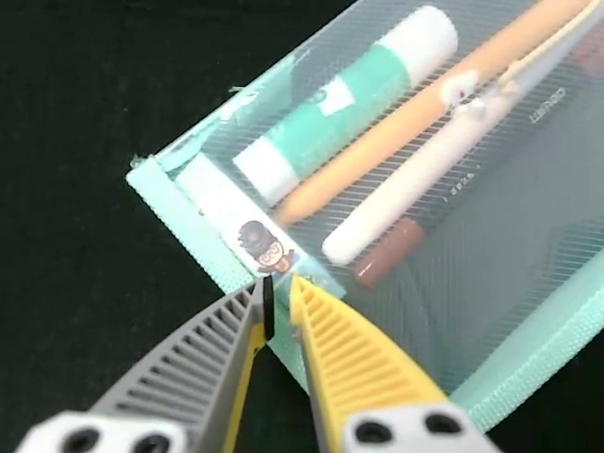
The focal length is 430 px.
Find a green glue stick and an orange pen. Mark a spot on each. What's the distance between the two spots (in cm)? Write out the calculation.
Green glue stick: at (411, 51), depth ≈ 14.6 cm
Orange pen: at (545, 16), depth ≈ 15.0 cm
Gap in the image plane ≈ 5.0 cm
Depth gap = 15.0 − 14.6 = 0.4 cm
Total distance = √(gap in the image plane² + depth gap²) = √(5.0² + 0.4²) = 5.0 cm
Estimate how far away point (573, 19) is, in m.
0.150
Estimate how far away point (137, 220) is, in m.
0.146
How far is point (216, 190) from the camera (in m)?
0.140
